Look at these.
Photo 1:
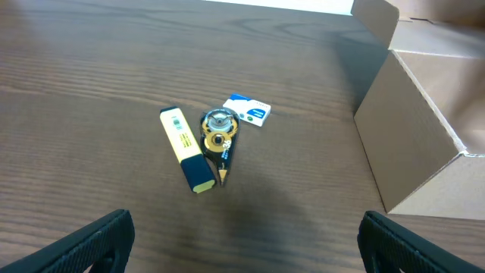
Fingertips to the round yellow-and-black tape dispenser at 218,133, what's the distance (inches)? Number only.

7.2

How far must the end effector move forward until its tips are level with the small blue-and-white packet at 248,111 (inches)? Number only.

8.3

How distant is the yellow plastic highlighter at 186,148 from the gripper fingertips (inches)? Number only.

6.7

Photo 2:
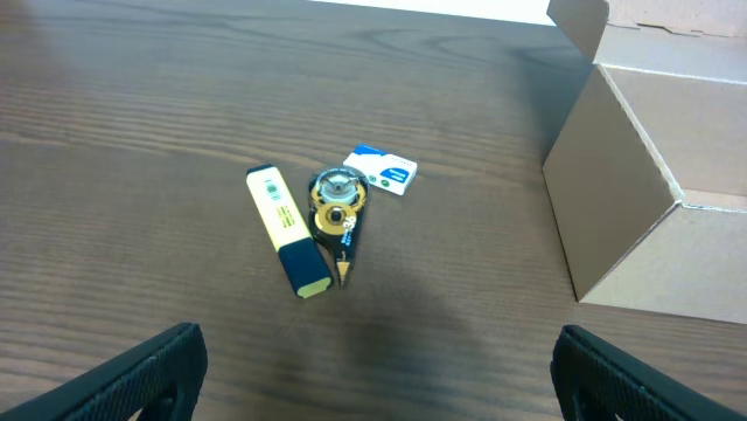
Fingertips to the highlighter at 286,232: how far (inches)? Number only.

6.6

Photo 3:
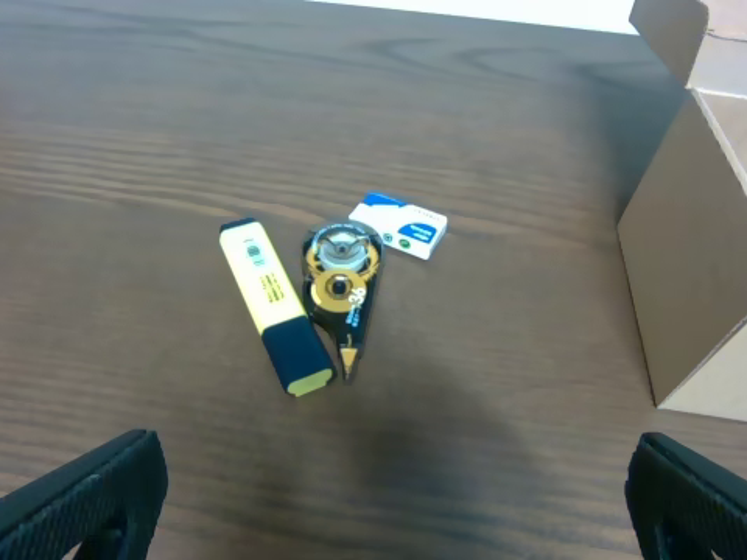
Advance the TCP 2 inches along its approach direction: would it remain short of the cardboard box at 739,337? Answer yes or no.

Yes.

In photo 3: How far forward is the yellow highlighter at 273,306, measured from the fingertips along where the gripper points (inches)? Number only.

6.0

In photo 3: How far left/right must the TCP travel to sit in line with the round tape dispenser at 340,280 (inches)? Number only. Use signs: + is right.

-1.1

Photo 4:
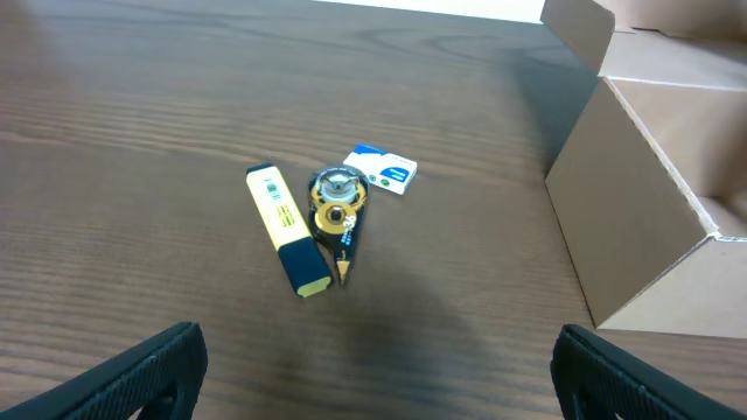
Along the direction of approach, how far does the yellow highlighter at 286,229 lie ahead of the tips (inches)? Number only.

5.9

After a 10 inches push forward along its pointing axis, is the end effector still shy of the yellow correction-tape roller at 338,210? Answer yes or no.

No.

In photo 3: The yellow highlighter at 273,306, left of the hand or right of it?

left

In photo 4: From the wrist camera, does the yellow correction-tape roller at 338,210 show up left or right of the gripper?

left

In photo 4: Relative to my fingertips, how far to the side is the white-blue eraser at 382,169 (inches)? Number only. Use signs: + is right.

+0.2

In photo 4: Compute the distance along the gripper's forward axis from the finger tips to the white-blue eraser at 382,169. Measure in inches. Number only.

8.4

